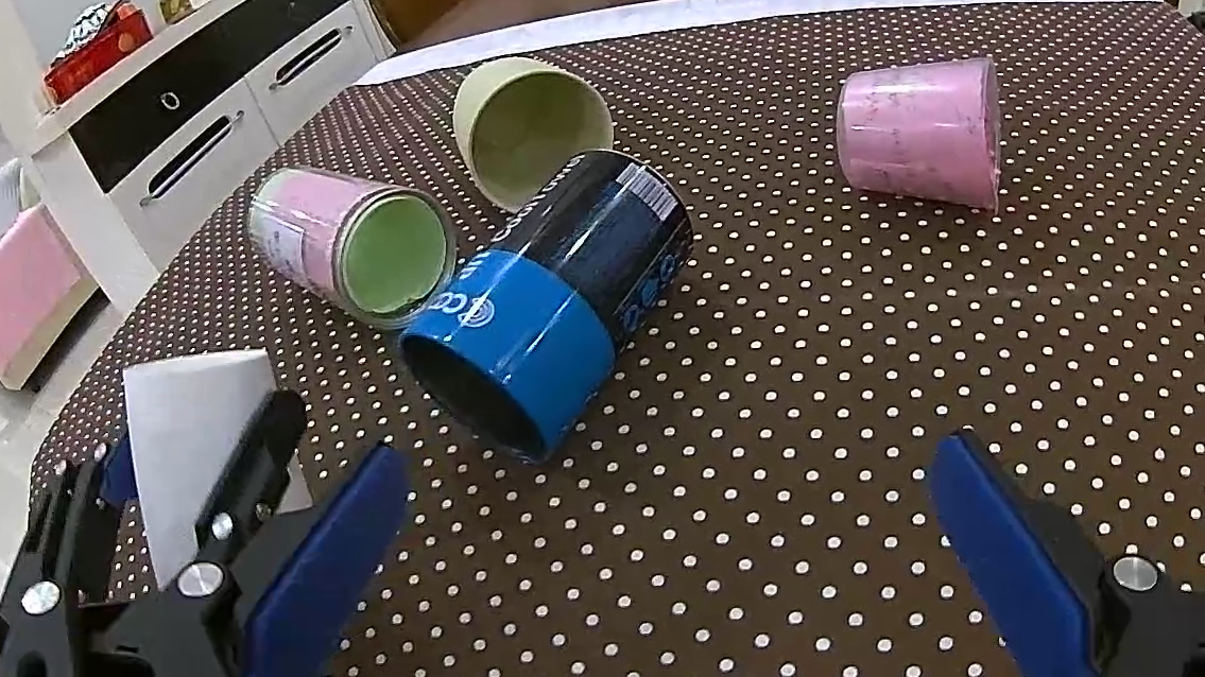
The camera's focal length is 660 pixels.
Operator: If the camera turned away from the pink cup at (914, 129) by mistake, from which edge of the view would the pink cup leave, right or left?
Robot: Right
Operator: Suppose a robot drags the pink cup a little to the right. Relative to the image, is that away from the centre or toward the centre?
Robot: Away from the centre
